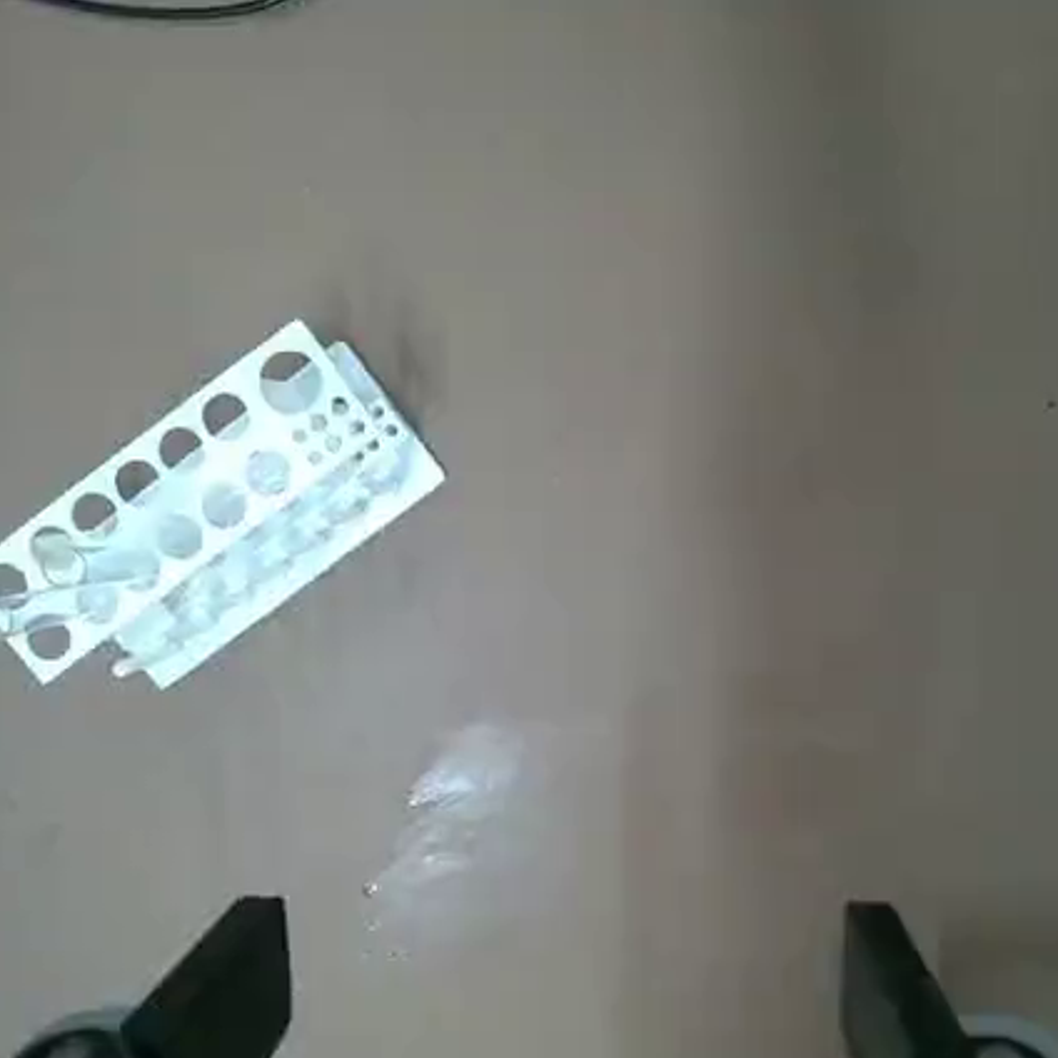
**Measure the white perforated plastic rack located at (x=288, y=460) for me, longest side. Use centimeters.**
Maybe 23.6 cm.

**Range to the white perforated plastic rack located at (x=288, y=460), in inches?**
About 18.9 in from the camera.

